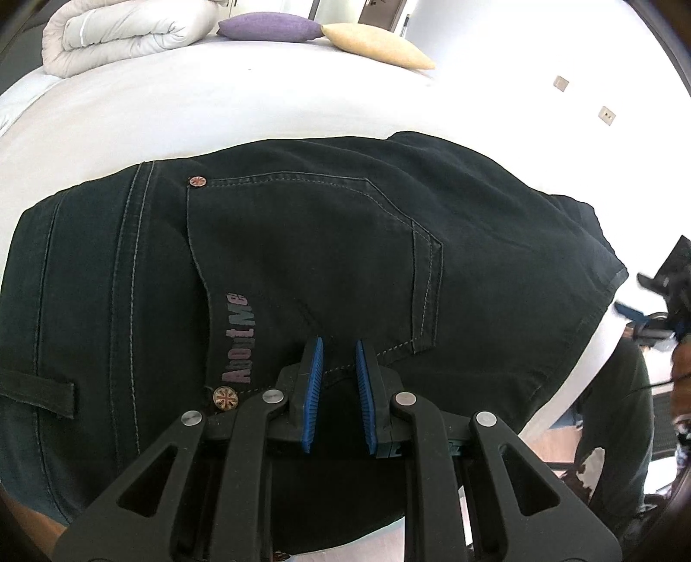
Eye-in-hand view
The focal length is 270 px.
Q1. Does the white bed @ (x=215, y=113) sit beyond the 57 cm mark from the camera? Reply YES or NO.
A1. NO

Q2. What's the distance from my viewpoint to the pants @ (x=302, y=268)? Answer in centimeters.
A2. I'd estimate 13.4 cm.

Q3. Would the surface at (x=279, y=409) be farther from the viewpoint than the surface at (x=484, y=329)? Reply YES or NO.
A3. NO

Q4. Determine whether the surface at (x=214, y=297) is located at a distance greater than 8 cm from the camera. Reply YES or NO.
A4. YES

